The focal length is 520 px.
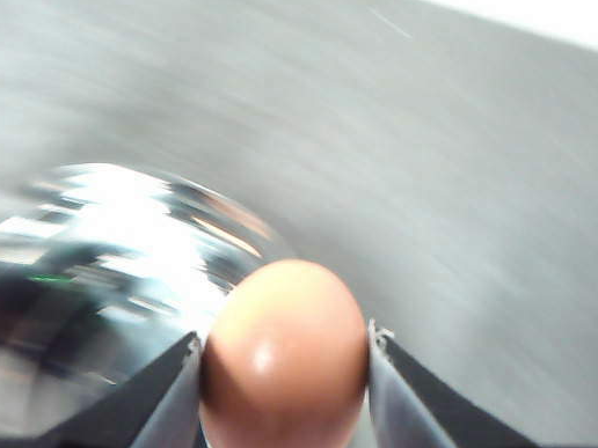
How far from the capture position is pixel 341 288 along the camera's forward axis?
0.429 feet

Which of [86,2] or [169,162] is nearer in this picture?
[169,162]

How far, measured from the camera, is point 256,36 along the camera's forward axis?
559 millimetres

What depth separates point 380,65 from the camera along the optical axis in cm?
52.6

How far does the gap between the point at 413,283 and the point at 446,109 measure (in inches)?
7.04

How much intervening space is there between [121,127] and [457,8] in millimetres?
363

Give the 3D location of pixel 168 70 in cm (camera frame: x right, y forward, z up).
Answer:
(-13.5, 54.7, 16.0)

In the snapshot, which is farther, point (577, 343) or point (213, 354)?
point (577, 343)

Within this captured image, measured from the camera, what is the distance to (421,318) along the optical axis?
1.317 ft

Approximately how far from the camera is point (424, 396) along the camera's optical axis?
3.74 inches

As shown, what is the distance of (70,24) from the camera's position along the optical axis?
0.592 m

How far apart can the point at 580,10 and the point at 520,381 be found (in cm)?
36.5

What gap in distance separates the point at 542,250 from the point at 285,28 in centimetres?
33.9

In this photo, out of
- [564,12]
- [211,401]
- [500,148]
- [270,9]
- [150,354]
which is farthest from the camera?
[270,9]

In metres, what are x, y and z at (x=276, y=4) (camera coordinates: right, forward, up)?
(-0.025, 0.578, 0.239)

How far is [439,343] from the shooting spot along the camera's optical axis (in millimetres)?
391

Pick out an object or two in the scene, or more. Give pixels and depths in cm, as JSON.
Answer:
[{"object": "single egg", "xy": [283, 367], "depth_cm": 10.9}]

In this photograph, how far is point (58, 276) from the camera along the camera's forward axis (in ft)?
1.170
